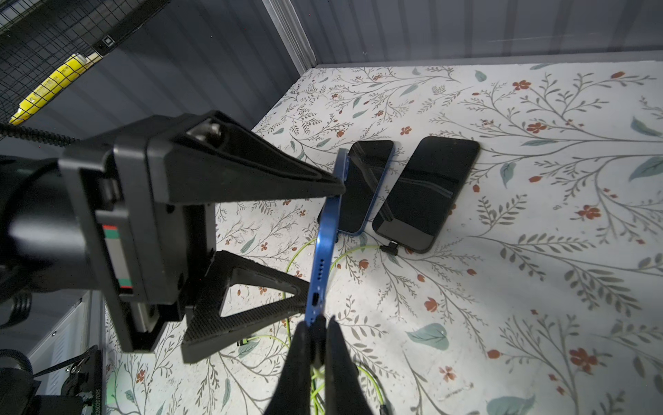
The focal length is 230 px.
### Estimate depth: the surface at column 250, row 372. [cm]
25.6

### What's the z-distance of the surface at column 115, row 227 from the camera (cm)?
8.3

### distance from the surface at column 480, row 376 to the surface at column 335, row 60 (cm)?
66.9

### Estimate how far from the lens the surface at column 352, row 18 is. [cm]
50.0

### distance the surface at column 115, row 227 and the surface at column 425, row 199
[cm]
27.1

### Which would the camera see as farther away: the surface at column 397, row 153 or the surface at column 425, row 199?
surface at column 397, row 153

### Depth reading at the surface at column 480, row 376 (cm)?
17.5

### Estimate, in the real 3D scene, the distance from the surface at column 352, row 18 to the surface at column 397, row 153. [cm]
34.8

